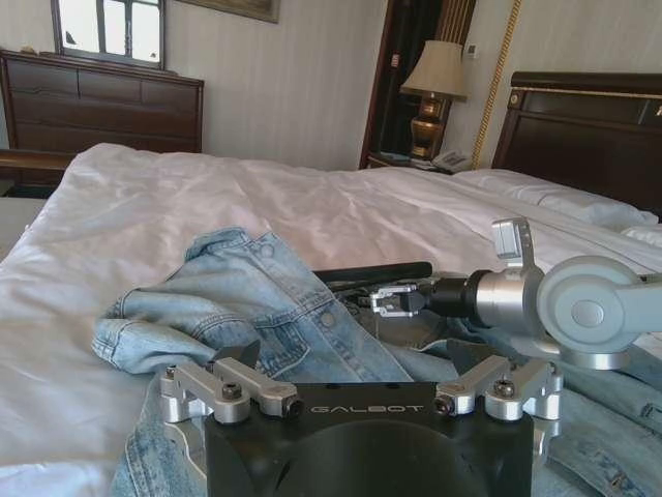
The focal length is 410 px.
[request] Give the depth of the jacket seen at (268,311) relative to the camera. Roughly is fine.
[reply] Its depth is about 0.5 metres.
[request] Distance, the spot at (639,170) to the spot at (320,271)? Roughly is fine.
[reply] It's about 1.7 metres.
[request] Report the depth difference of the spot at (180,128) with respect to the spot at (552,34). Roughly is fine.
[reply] 0.7 metres more distance.
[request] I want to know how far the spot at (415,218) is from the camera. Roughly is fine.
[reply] 1.2 metres, roughly.
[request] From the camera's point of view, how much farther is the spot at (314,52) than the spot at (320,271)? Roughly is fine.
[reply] Just about 2.7 metres.
